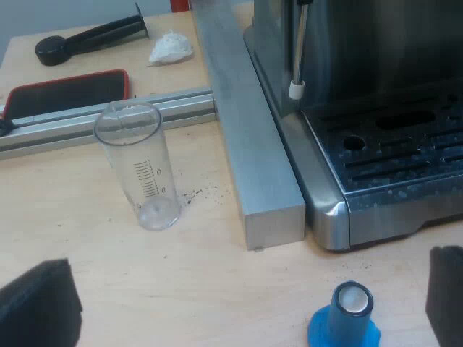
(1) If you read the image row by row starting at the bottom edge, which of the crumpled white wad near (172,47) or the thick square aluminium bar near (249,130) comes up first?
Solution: The thick square aluminium bar
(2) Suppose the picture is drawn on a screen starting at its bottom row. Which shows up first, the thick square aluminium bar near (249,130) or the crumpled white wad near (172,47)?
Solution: The thick square aluminium bar
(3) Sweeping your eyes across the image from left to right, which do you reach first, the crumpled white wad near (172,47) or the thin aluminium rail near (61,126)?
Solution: The thin aluminium rail
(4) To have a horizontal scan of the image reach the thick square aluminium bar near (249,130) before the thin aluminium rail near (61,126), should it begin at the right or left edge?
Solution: Right
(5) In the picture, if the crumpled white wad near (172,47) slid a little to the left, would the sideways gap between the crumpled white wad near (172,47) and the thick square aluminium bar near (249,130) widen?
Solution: Yes
